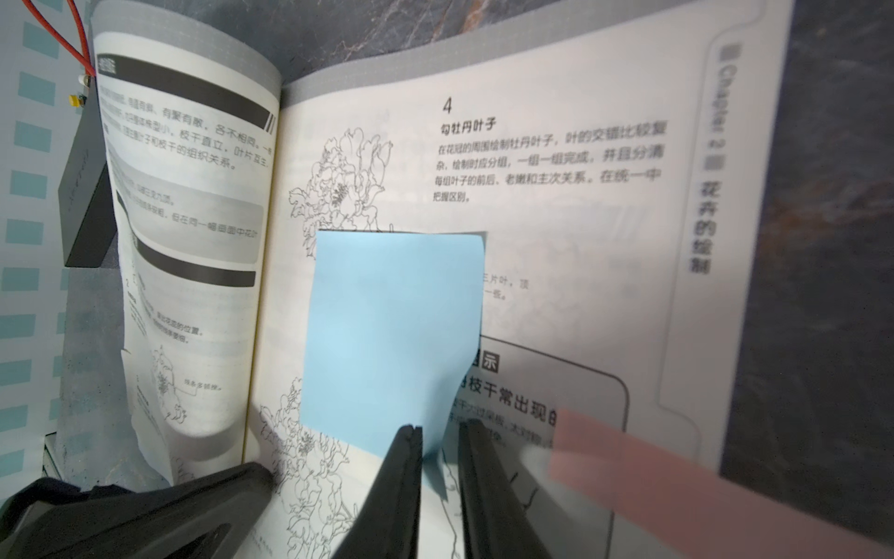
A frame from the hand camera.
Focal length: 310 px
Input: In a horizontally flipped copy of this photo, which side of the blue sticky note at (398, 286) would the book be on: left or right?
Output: Left
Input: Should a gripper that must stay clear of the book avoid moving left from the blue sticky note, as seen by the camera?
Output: No
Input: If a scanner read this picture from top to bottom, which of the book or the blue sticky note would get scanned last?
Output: The blue sticky note
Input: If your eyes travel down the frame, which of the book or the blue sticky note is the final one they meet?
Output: The blue sticky note
